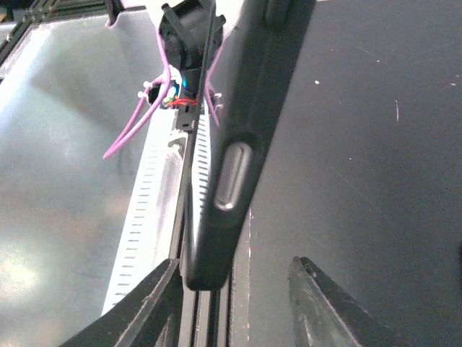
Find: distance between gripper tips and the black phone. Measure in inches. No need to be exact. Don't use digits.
three inches
